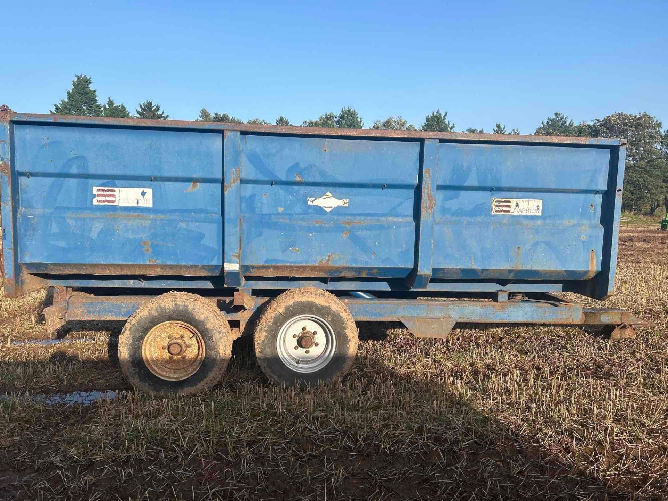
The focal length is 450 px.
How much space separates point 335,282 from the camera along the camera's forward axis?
4512 mm

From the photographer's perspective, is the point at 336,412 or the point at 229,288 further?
the point at 229,288

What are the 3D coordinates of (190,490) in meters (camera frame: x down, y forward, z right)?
(1.46, 2.71, -0.87)

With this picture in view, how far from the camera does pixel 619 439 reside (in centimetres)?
335

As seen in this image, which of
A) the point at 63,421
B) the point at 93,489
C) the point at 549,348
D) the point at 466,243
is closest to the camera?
the point at 93,489

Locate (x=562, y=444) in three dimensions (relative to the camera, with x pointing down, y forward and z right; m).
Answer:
(1.41, 3.24, 1.67)

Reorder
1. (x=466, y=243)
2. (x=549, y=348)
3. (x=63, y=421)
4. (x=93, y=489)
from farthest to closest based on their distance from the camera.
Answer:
1. (x=549, y=348)
2. (x=466, y=243)
3. (x=63, y=421)
4. (x=93, y=489)

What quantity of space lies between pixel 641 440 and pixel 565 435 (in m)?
0.58

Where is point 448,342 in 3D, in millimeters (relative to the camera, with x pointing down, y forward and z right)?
(1140, 5543, 1426)

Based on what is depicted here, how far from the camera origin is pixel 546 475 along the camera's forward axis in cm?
291

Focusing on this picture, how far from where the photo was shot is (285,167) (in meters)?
4.05

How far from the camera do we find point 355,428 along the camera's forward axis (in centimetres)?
335

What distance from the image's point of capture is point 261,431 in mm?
3309

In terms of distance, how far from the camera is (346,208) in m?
4.16

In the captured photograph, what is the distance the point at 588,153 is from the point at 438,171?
147 centimetres

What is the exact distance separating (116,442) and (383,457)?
189 cm

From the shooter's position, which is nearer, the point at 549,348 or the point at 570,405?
the point at 570,405

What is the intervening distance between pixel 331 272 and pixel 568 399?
2391 mm

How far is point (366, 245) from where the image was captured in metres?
4.16

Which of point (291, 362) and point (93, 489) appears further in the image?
point (291, 362)

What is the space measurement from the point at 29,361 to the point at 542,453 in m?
4.99

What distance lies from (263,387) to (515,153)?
3187 mm

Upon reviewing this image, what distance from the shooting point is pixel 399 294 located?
16.1 ft
